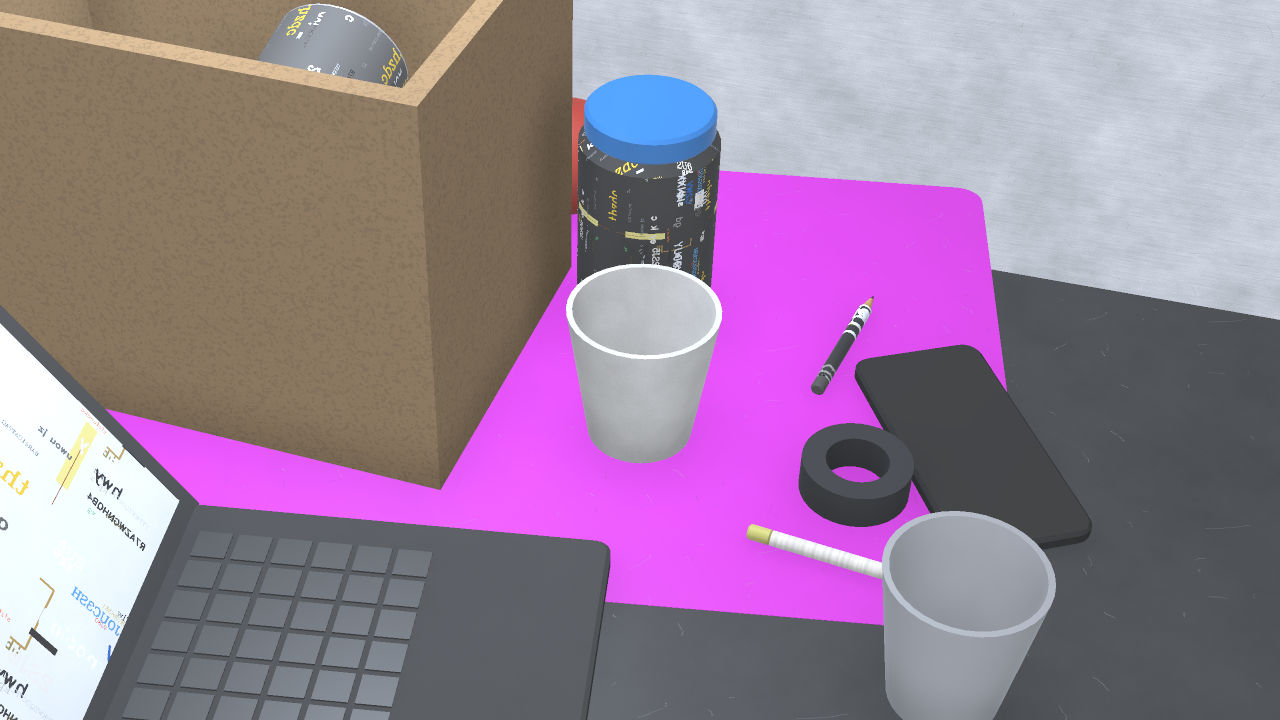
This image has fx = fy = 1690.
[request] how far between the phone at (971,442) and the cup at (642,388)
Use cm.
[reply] ~17.9 cm
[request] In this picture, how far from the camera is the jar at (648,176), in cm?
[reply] ~85.8 cm
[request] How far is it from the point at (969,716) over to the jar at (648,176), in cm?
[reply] ~31.2 cm
